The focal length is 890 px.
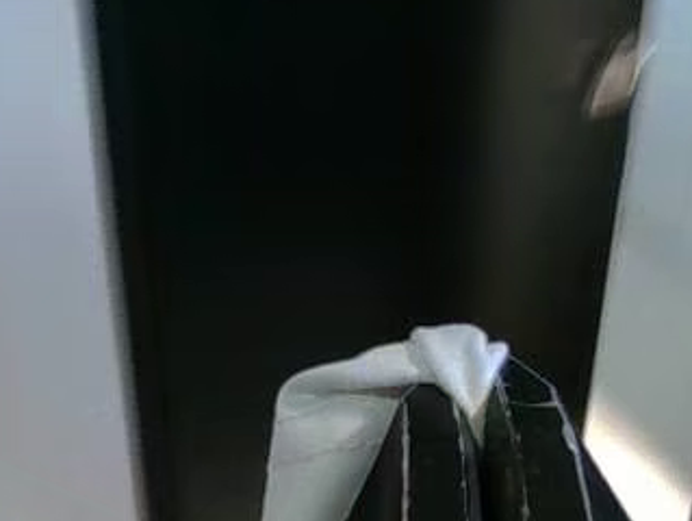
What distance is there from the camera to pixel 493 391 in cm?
9.2

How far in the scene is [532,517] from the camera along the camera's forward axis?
75 mm

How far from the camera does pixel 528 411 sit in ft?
0.29

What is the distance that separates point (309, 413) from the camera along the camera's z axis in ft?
0.36

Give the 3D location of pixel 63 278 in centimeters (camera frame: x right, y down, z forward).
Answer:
(-25.7, 1.7, 81.7)

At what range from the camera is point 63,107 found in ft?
2.54

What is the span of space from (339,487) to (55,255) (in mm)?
750

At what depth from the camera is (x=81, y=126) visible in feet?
2.56

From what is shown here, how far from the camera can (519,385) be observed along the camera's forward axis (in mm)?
94

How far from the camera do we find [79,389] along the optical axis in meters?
0.85

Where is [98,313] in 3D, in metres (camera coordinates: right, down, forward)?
(-0.231, 0.050, 0.834)

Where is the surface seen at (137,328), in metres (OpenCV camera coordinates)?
(-0.200, 0.066, 0.856)

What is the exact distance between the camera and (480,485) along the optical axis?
0.08 m
